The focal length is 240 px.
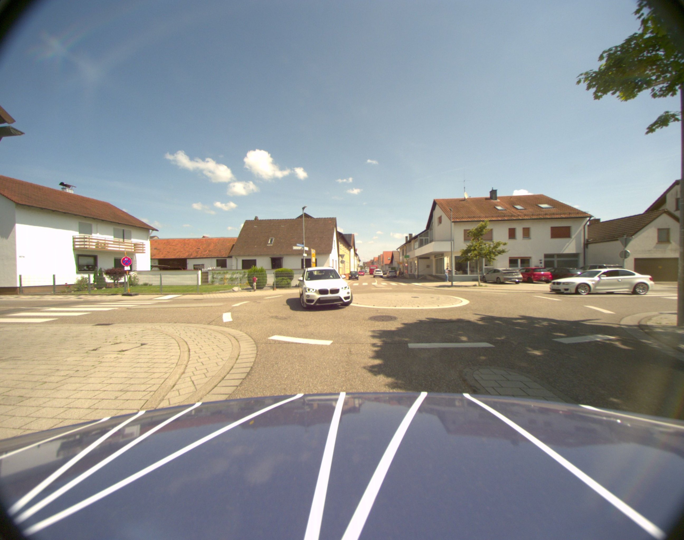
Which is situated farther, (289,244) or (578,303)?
(289,244)

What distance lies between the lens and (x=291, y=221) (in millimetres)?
30746

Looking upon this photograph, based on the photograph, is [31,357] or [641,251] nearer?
[31,357]

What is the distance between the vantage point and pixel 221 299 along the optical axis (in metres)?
14.3

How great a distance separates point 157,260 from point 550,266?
47253mm

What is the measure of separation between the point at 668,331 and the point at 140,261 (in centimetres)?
3524

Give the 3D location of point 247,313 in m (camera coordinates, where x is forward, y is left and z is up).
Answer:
(9.15, 3.67, -1.57)

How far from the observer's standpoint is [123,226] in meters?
23.4

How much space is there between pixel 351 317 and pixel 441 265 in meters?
32.8

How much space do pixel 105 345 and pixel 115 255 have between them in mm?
23714

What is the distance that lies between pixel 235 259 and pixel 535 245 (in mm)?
33135

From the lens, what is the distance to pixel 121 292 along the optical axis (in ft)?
57.0

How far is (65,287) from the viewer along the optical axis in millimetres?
18792

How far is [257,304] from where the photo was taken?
1156 cm

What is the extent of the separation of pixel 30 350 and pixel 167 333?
7.86ft

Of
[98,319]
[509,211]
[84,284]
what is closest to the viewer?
[98,319]

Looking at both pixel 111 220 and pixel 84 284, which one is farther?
pixel 111 220

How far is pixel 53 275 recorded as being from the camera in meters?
18.0

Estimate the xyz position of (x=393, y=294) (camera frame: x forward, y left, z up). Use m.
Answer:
(15.19, -3.18, -1.38)

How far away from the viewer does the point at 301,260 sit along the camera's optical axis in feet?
89.3

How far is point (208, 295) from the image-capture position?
15448 mm

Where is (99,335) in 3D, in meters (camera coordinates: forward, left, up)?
(6.49, 6.60, -1.70)

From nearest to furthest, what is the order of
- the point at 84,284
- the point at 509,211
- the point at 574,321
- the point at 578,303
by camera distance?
the point at 574,321, the point at 578,303, the point at 84,284, the point at 509,211
